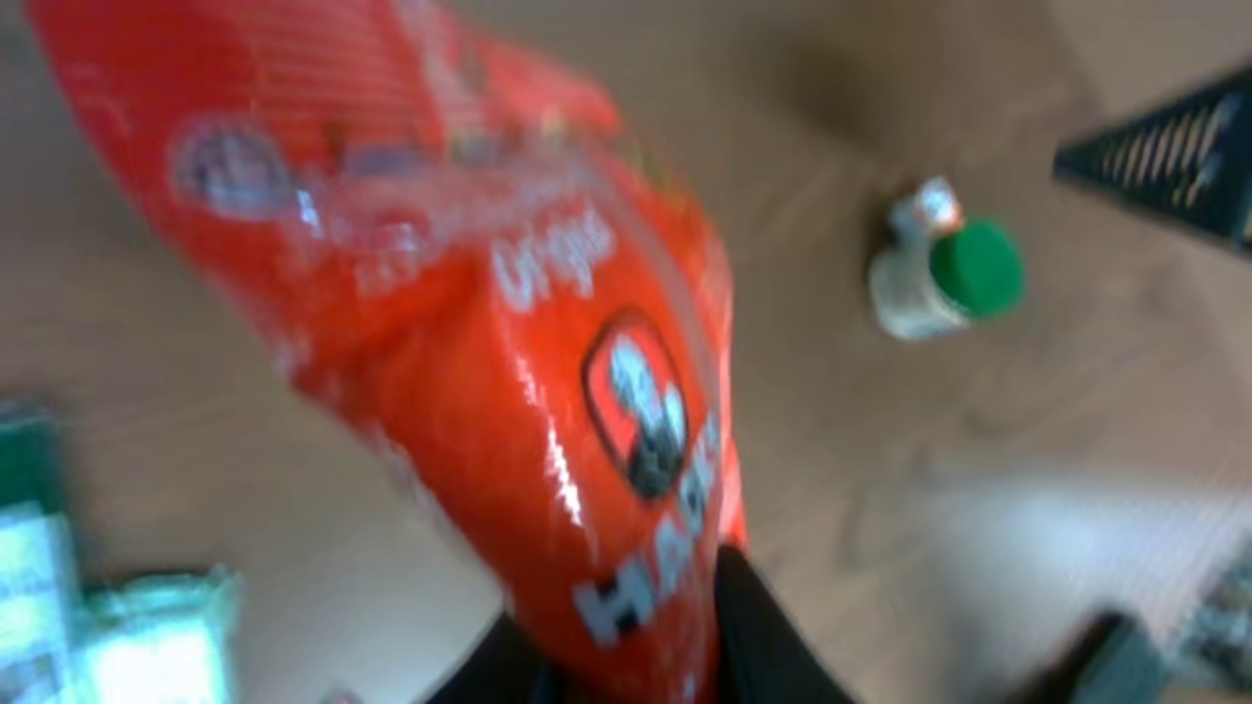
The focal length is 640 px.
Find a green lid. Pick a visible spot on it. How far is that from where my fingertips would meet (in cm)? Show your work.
Where the fingertips would meet: at (623, 577), depth: about 9.5 cm
Green lid: at (975, 257), depth: about 41.9 cm
Forward = object depth - fingertip depth = 41.9 - 9.5 = 32.4 cm
Right of the fingertips: about 23.0 cm
Down from the fingertips: about -9.7 cm
Total distance = sqrt(forward^2 + right^2 + down^2) = sqrt(32.4^2 + 23.0^2 + (-9.7)^2) = 40.9 cm
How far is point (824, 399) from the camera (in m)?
0.45
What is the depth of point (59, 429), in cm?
27.8
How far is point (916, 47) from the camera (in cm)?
58.1
